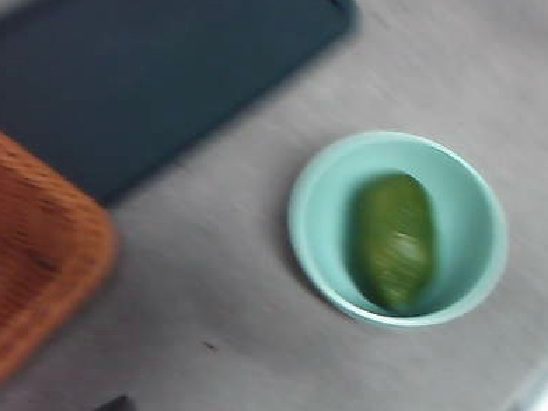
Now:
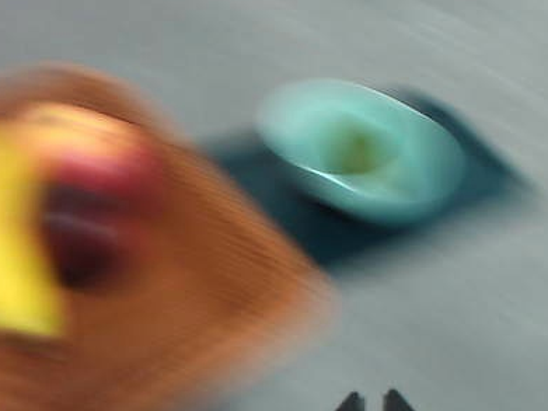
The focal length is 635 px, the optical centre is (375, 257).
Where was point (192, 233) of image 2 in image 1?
out of view
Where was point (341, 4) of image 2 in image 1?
out of view
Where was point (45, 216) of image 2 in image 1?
out of view
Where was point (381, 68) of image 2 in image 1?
out of view
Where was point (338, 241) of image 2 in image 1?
[157, 143]
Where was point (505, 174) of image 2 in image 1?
[343, 13]
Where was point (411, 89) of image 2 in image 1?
out of view
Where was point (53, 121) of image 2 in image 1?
out of view
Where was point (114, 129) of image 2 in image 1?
out of view
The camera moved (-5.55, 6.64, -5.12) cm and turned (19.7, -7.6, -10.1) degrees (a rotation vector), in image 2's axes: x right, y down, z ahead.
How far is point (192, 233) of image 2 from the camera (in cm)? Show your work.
In image 1: out of view, so can't triangulate
Depth by eye ≈ 44.1 cm
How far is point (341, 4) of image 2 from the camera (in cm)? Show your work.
In image 1: out of view, so can't triangulate
Depth by eye ≈ 75.4 cm
